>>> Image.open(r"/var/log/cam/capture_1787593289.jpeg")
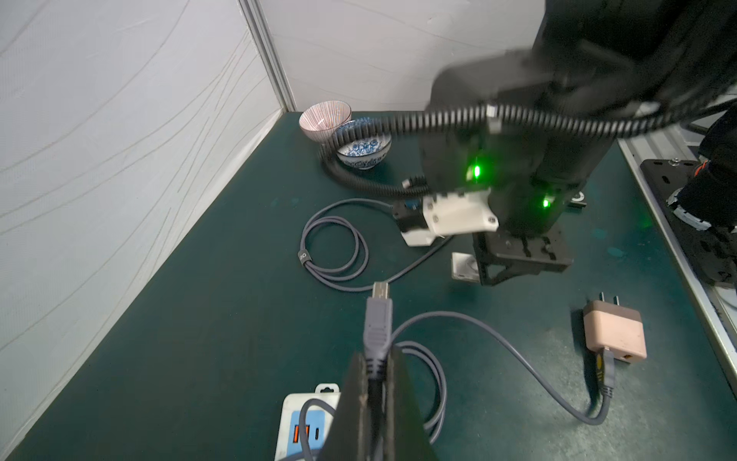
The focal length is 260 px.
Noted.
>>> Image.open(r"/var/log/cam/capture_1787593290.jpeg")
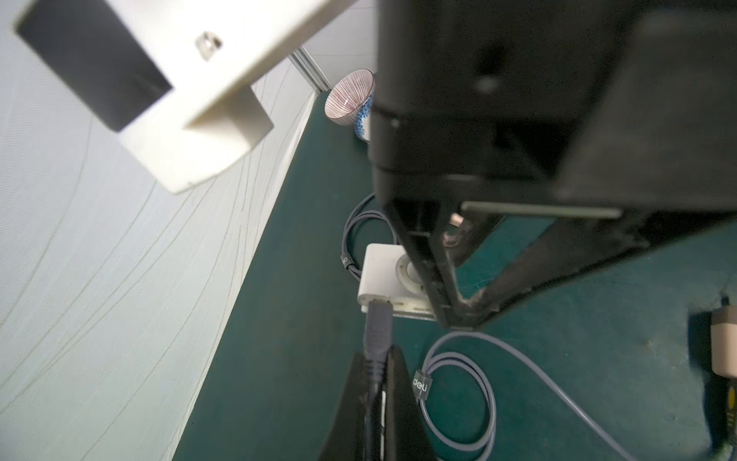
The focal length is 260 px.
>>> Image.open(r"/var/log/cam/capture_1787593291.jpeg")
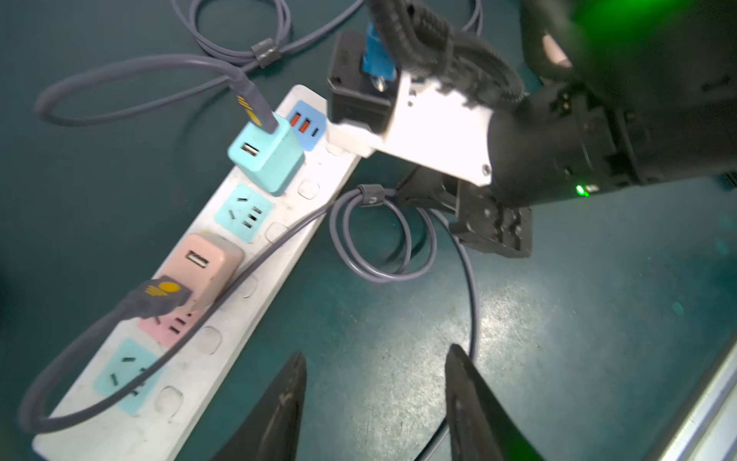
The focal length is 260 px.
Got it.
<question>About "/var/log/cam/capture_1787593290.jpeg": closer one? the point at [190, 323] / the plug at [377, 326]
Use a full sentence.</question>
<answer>Checking the point at [190, 323] against the plug at [377, 326], the one with less depth is the plug at [377, 326].</answer>
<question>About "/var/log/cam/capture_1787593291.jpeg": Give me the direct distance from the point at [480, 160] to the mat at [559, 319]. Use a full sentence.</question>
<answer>Measured in 3D, the distance from the point at [480, 160] to the mat at [559, 319] is 0.187 m.</answer>
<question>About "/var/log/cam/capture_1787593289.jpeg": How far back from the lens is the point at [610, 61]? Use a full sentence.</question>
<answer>Seen from the camera, the point at [610, 61] lies at a depth of 0.128 m.</answer>
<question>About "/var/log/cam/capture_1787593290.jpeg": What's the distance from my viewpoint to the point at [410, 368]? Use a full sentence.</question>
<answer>As far as I can tell, the point at [410, 368] is 0.297 m from the camera.</answer>
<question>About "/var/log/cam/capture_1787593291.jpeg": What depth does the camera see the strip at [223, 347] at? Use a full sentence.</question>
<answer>Relative to the camera, the strip at [223, 347] sits at a depth of 0.184 m.</answer>
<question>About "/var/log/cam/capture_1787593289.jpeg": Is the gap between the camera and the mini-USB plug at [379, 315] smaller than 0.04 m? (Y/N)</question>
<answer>N.</answer>
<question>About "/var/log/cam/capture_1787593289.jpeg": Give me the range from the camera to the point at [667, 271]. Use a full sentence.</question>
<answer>The camera is separated from the point at [667, 271] by 0.305 m.</answer>
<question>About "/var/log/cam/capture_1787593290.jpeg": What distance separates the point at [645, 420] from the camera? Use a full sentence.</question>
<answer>The point at [645, 420] lies at roughly 0.196 m from the camera.</answer>
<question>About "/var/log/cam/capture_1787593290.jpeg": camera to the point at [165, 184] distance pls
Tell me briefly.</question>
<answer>The depth of the point at [165, 184] is 0.067 m.</answer>
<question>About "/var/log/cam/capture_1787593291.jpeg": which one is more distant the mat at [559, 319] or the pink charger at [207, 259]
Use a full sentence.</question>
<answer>Between the pink charger at [207, 259] and the mat at [559, 319], the one that lies farther from the camera is the mat.</answer>
